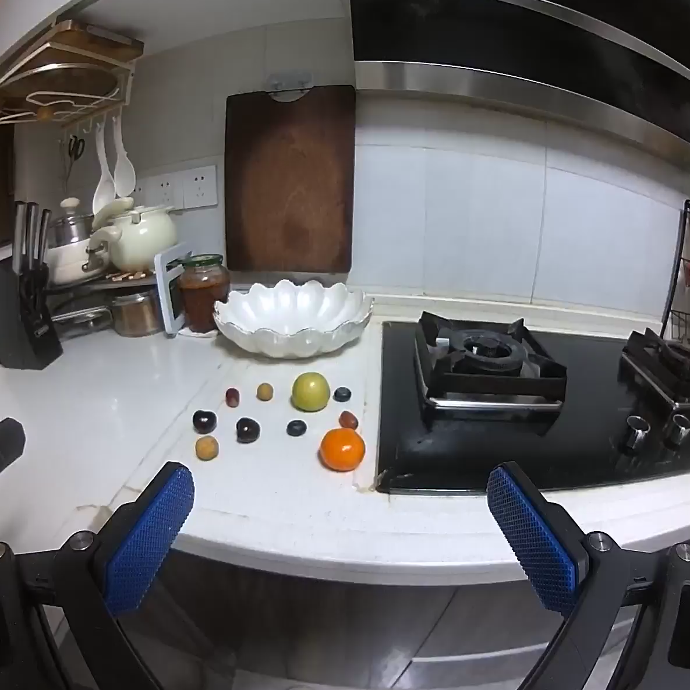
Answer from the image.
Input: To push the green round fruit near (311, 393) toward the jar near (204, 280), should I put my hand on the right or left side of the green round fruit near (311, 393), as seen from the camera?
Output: right
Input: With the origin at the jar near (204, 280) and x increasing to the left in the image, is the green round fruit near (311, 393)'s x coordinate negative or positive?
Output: negative
